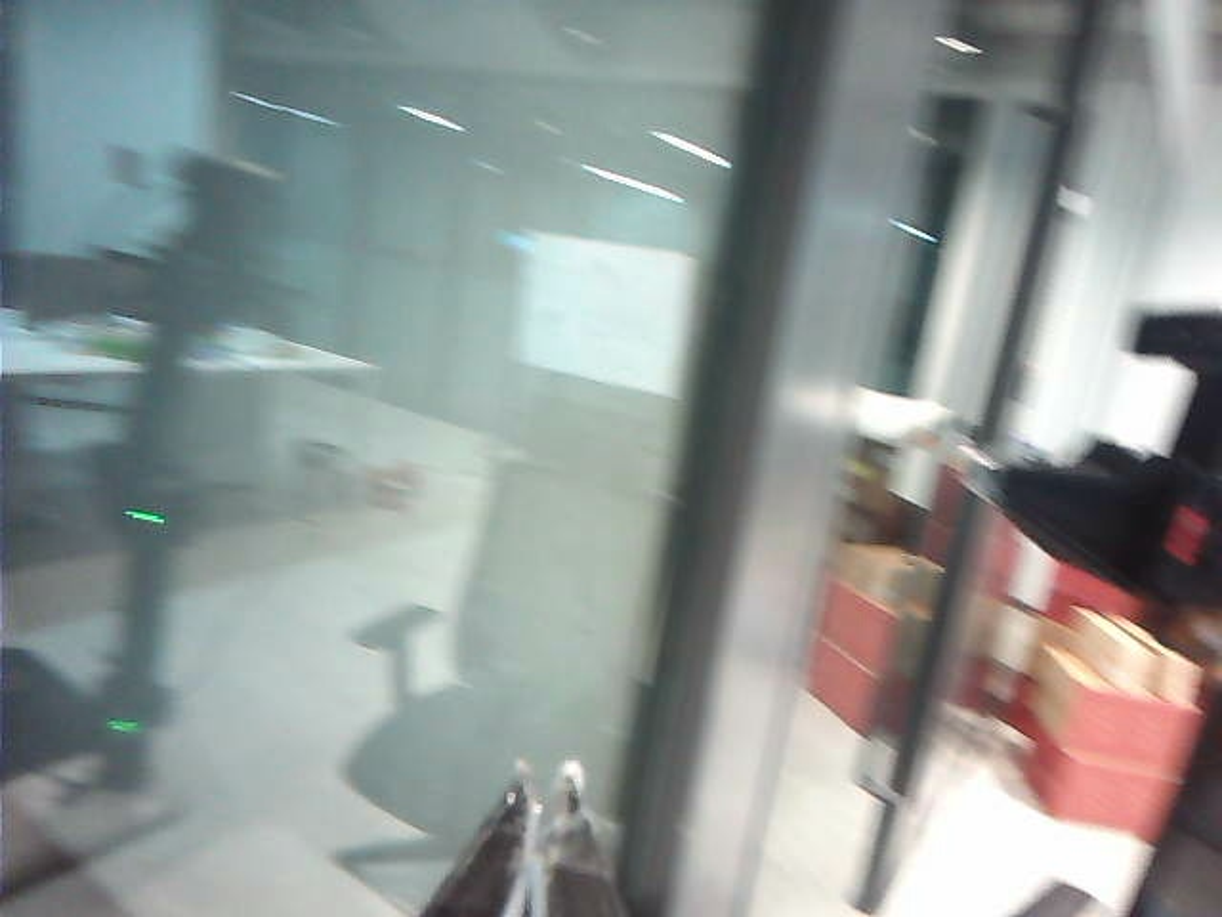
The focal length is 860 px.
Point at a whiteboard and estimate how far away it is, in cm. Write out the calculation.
Location: (604, 306)
Opposite edges: (592, 379), (611, 243)
Size in pixels = sqrt((611 - 592)**2 + (379 - 243)**2) = 137 px
Actual size ~ 12.0 cm
Distance from the camera = focal length * actual size / size in pixels = 860 * 12.0 / 137 = 75.3 cm
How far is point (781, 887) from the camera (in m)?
2.11
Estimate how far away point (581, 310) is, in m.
0.76
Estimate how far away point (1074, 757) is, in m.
2.61
